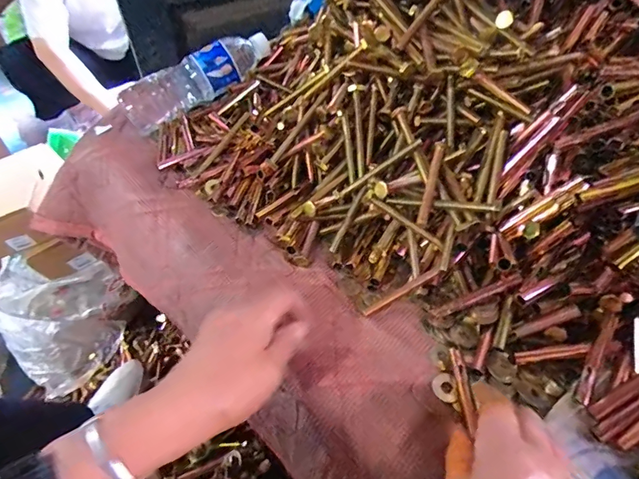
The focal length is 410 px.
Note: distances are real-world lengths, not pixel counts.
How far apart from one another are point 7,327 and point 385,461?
75.5cm

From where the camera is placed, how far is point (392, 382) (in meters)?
0.344

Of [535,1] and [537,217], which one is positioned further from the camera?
[535,1]

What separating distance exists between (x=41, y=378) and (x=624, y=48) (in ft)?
3.337

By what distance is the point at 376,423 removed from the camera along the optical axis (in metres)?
0.318

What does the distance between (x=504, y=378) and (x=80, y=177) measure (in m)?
0.573

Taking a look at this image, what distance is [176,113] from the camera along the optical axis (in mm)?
568

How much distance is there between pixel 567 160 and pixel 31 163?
841 millimetres

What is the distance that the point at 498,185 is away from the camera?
40.7 cm

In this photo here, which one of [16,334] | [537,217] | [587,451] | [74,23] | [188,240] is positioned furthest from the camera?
[74,23]

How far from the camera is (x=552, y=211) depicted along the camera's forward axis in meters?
0.377

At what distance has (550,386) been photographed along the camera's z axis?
338 mm

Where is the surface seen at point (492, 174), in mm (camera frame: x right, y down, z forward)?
(173, -65, 407)

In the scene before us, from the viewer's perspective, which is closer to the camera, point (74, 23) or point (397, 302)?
point (397, 302)

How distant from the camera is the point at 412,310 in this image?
396 millimetres

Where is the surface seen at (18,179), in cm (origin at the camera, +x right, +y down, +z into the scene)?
(-56.9, -11.3, 76.7)

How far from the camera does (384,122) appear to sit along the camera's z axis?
44.8 centimetres

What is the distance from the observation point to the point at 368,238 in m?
0.444

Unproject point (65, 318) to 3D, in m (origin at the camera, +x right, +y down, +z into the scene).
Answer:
(-0.452, 0.140, 0.722)

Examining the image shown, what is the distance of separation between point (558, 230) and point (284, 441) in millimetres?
302

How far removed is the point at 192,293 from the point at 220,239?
6.5 centimetres

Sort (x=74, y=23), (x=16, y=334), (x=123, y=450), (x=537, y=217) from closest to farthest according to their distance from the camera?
(x=123, y=450) → (x=537, y=217) → (x=16, y=334) → (x=74, y=23)

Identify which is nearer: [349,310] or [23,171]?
[349,310]
